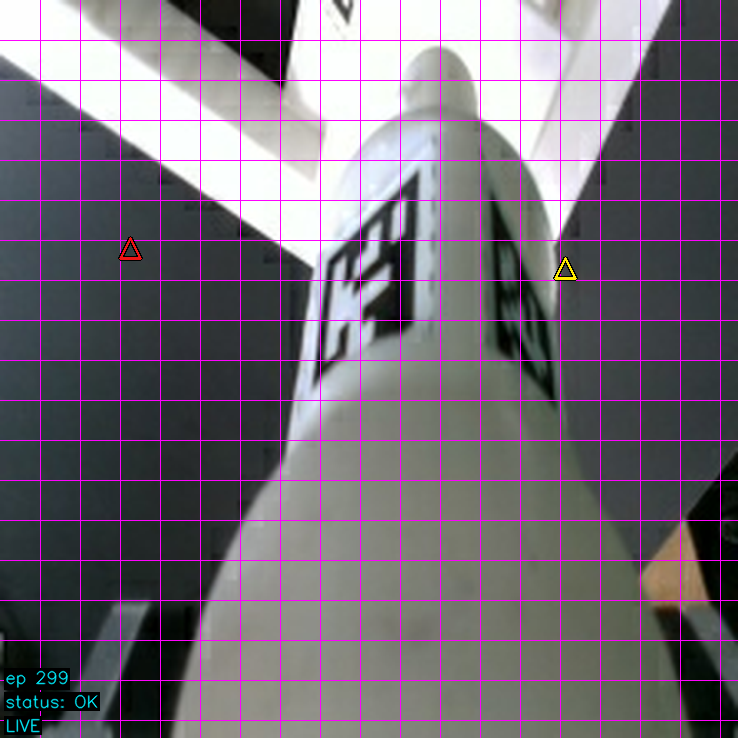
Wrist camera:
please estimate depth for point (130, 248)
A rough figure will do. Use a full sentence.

Point (130, 248) appears at a camera distance of 25 centimeters.

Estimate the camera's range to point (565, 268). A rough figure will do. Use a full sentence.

Point (565, 268) has a depth from the camera of 24 centimeters.

